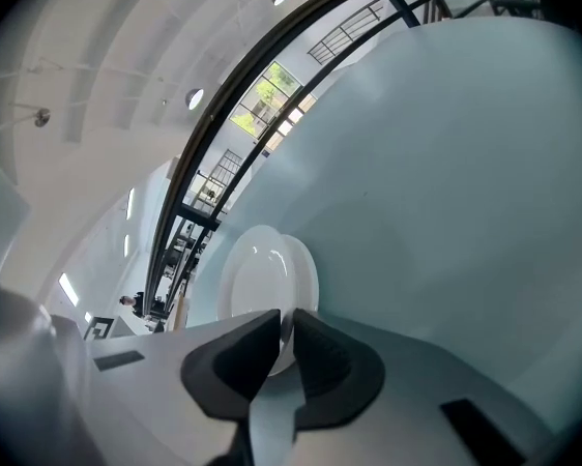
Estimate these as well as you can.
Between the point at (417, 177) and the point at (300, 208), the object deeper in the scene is the point at (300, 208).
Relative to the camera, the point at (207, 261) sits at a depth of fifty centimetres.
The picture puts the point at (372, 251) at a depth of eleven centimetres.
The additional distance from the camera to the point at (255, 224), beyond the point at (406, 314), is twenty-three centimetres.
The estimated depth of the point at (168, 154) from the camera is three hundred thirty-one centimetres.
